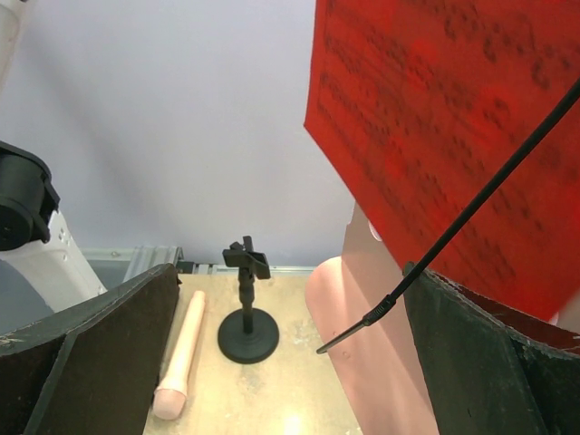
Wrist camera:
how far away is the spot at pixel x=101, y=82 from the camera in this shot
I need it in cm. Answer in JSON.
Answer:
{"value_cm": 62.1}
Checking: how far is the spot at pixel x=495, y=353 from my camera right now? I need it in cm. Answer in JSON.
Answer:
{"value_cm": 8.0}
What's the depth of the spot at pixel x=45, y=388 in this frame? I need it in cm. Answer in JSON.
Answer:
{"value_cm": 6.9}
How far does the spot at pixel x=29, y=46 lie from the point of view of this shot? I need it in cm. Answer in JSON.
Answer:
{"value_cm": 58.8}
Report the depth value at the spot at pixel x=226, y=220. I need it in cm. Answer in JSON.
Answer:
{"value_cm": 80.8}
